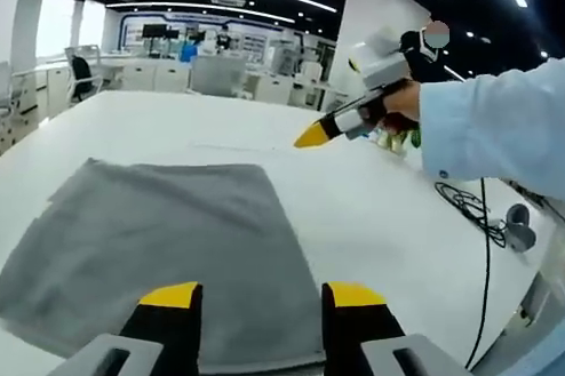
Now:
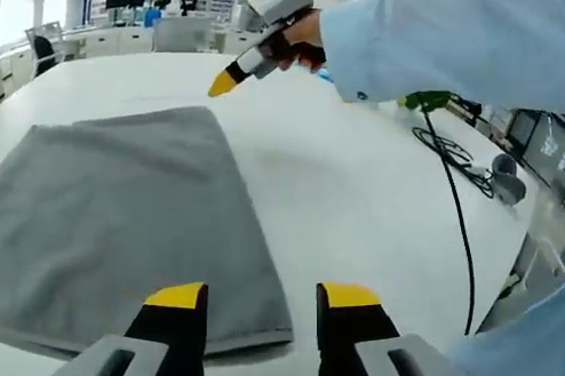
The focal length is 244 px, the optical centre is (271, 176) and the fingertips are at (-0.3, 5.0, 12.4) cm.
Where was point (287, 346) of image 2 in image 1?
[318, 366]
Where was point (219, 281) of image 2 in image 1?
[267, 316]
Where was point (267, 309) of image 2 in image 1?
[306, 337]
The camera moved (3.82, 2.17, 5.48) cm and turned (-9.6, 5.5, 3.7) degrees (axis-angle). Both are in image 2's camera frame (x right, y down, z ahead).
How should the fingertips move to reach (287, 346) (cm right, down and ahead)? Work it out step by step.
Same point in image 1: (318, 366)
Lens distortion: too large to triangulate
Estimated depth ≈ 13.9 cm
Right of the camera ≈ 1.1 cm
Down from the camera ≈ 11.8 cm
Offset = (right, down, depth) - fingertips = (1.1, 11.8, 13.9) - (-0.3, 5.0, 12.4) = (1.4, 6.8, 1.5) cm
If I closed now, would that point be between the fingertips? no
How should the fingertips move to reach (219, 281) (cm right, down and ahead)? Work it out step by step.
Same point in image 1: (267, 316)
Lens distortion: too large to triangulate
Estimated depth ≈ 17.1 cm
Right of the camera ≈ -4.0 cm
Down from the camera ≈ 8.0 cm
Offset = (right, down, depth) - fingertips = (-4.0, 8.0, 17.1) - (-0.3, 5.0, 12.4) = (-3.7, 3.0, 4.7) cm
If I closed now, would that point be between the fingertips? no
